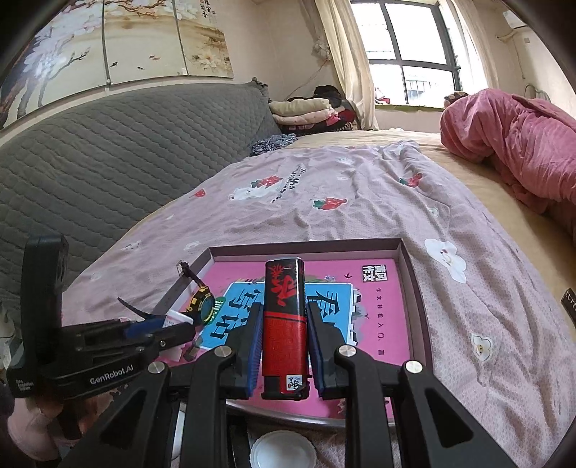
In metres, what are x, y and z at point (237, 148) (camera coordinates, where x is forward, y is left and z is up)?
(1.187, 0.288, 0.614)

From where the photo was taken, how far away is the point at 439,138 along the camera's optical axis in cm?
96.4

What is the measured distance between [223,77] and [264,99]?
40.7cm

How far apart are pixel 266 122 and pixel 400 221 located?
1521mm

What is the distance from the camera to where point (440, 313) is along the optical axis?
0.627 ft

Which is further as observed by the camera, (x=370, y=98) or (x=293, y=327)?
(x=370, y=98)

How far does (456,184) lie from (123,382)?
2.233 ft

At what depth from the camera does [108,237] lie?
549mm

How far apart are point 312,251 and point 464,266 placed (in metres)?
0.23

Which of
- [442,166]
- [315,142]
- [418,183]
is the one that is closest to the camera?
[418,183]

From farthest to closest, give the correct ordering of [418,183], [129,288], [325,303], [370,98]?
[370,98], [418,183], [129,288], [325,303]

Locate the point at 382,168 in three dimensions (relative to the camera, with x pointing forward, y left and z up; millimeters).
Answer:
(577, -284, 246)

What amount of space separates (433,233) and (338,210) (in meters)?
0.19

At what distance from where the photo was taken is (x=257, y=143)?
4.331 feet

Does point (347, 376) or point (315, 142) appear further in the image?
point (315, 142)

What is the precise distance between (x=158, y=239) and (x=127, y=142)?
18.97 inches

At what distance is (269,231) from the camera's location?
16.51 inches

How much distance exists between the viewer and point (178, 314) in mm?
185

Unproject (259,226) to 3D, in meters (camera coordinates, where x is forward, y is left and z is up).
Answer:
(0.440, 0.053, 0.050)

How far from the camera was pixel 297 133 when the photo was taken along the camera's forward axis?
1.67m

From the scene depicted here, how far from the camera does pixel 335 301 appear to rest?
0.24m

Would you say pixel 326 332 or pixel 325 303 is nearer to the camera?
pixel 326 332

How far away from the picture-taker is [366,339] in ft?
0.61
